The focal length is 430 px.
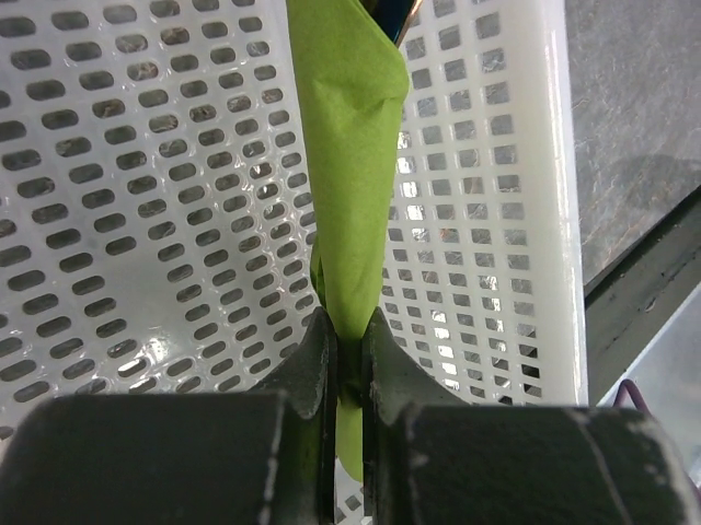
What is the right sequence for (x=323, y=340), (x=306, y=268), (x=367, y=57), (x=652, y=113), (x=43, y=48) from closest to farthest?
(x=367, y=57), (x=323, y=340), (x=43, y=48), (x=306, y=268), (x=652, y=113)

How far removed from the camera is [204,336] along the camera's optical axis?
18.8 centimetres

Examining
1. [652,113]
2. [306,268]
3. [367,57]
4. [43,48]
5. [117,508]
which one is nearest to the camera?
[117,508]

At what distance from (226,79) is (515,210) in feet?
0.41

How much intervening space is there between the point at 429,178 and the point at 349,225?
0.08m

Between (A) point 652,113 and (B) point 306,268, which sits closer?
(B) point 306,268

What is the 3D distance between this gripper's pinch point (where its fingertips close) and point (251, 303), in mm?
67

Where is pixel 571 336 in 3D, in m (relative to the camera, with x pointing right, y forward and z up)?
(0.084, 0.167, -0.028)

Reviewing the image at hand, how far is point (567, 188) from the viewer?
0.15 m

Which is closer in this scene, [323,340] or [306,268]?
[323,340]

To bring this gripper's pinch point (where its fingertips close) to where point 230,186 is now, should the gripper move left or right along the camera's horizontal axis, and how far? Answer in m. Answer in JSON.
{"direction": "left", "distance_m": 0.052}

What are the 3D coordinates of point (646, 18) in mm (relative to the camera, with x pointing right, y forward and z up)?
(259, 379, 220)

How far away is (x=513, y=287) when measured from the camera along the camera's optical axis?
0.565 feet

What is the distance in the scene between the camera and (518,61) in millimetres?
134

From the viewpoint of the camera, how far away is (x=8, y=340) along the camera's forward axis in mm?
149

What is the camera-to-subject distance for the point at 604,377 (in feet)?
1.45

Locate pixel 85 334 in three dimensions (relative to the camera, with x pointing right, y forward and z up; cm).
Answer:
(-10.3, 16.2, -2.7)

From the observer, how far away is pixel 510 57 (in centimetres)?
13.5

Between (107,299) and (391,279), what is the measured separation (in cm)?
12.3

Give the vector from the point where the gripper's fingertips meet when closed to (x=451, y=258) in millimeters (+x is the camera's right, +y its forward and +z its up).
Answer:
(43, 38, 21)

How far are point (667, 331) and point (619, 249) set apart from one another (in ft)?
0.65

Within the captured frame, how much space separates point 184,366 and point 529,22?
0.18 metres

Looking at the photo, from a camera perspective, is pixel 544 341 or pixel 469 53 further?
pixel 544 341

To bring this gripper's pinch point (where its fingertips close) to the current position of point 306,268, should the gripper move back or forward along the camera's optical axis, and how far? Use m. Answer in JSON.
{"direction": "forward", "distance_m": 0.062}

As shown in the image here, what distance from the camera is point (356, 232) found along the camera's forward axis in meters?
0.11

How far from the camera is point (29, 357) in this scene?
0.15 m

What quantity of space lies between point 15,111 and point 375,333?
5.42 inches
